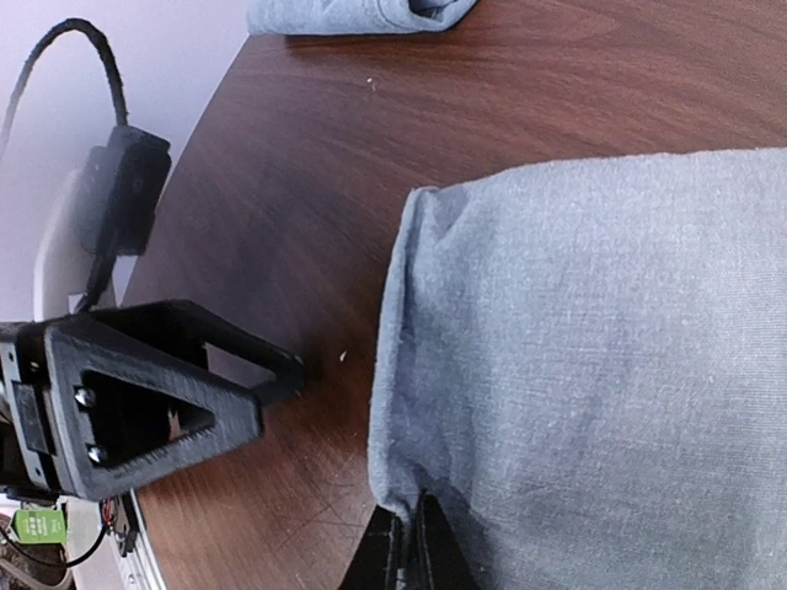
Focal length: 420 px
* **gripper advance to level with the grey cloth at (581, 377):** 2.1 cm
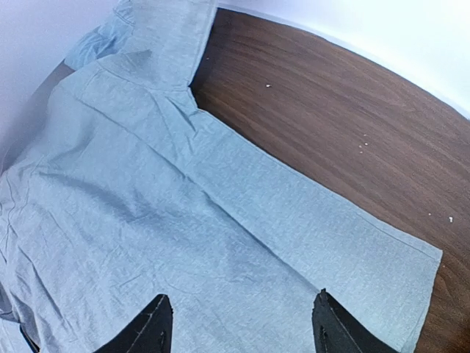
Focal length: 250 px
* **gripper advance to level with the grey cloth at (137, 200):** 17.7 cm
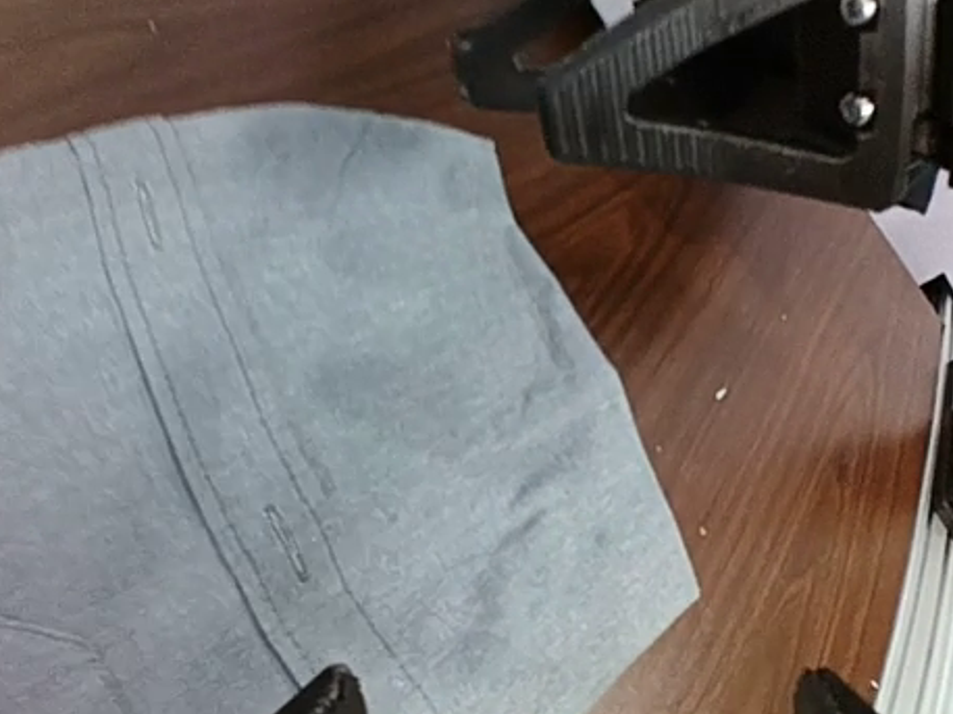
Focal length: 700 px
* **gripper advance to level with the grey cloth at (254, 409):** 8.9 cm
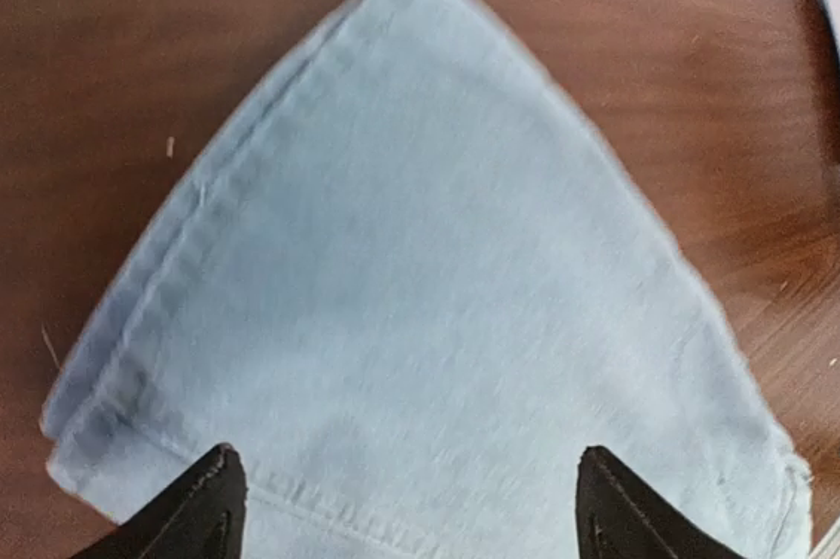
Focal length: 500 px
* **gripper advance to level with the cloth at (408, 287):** 11.1 cm
